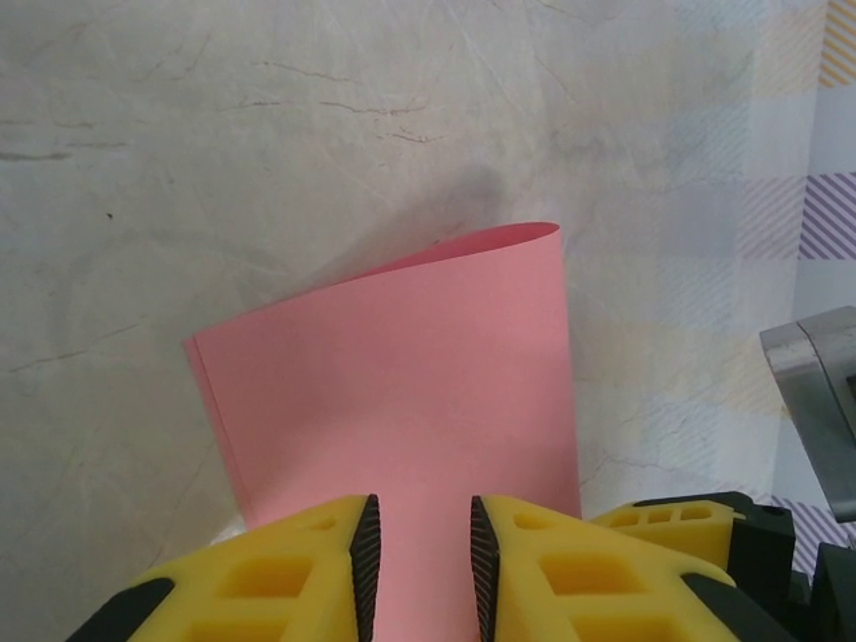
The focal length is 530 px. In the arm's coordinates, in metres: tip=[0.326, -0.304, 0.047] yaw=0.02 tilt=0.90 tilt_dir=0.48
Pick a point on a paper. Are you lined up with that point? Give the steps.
Paper: pixel (400, 360)
Where the gripper would land, going straight down: (339, 486)
Offset right in the image ~ 0.013 m
Offset up in the image ~ 0.025 m
Image right, in the arm's axes = (cos(yaw), sin(yaw)) = (cos(0.02), sin(0.02)) = (1.000, 0.020)
Image up, in the arm's axes = (-sin(yaw), cos(yaw)) = (-0.020, 1.000)
Move = offset right * image right + offset up * image up = 0.013 * (1.000, 0.020) + 0.025 * (-0.020, 1.000) = (0.012, 0.025) m
Target = tip + move = (0.326, -0.304) + (0.012, 0.025) = (0.338, -0.279) m
Distance to move = sqrt(0.012**2 + 0.025**2) = 0.028 m
Lined up (within 0.02 m)? 0.028 >= 0.02, so no
